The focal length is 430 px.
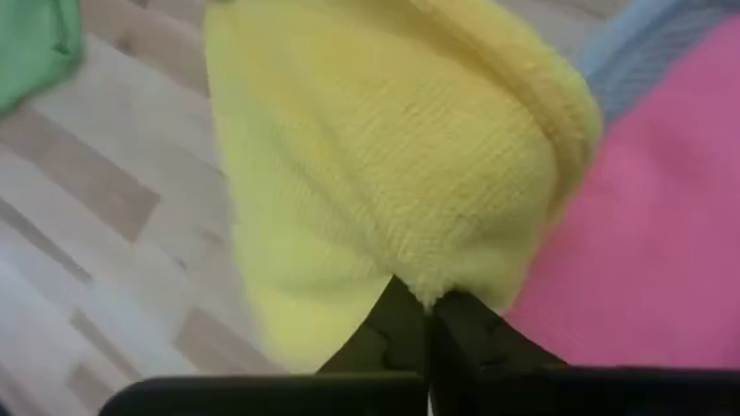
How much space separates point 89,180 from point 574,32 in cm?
39.9

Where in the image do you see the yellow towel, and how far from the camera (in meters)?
(433,268), 0.094 meters

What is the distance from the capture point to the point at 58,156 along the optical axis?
390 mm

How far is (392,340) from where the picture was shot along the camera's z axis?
68 millimetres

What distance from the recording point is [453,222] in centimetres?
9.5

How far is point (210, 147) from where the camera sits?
0.339m

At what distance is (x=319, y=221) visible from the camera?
125 mm

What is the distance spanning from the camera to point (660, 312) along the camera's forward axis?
22.2 centimetres

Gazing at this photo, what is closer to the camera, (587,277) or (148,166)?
(587,277)

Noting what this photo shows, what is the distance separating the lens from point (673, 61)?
0.232m

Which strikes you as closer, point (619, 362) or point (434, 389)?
point (434, 389)

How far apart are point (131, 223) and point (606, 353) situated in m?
0.356

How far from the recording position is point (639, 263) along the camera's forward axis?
0.228 metres

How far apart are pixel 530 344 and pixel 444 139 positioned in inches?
1.93

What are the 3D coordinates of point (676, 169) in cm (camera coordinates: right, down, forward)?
(16.7, -2.1, 22.7)

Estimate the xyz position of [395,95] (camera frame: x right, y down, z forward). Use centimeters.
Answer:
(0.6, -2.7, 10.3)

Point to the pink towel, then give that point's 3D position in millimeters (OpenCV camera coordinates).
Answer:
(689, 209), at (171, 1, 223)

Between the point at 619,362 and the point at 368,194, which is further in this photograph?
the point at 619,362

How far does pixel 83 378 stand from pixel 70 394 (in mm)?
18
